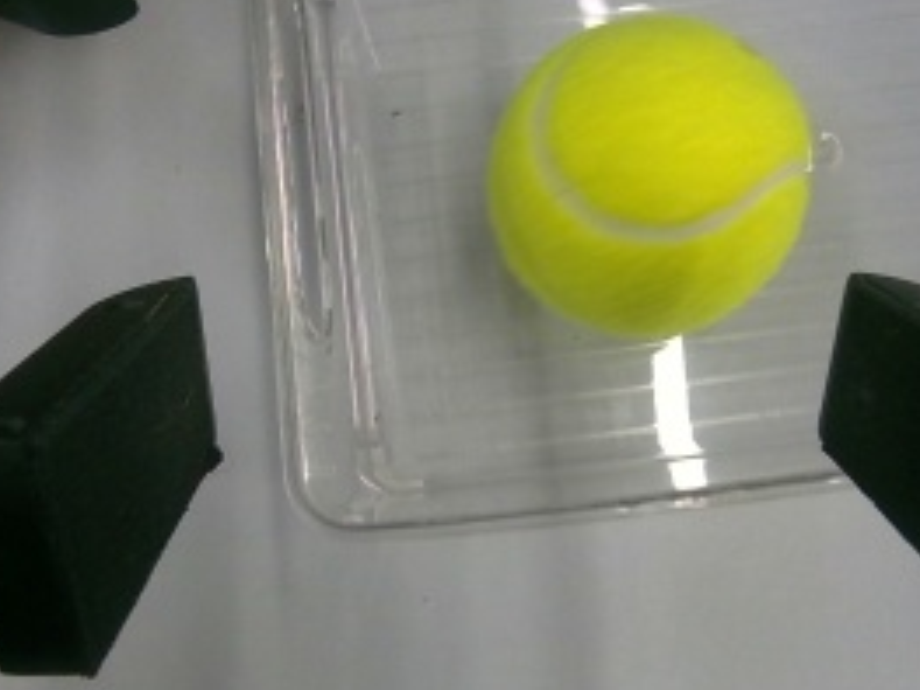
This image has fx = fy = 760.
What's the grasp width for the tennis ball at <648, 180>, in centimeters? 6.3
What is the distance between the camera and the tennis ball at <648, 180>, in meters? 0.137
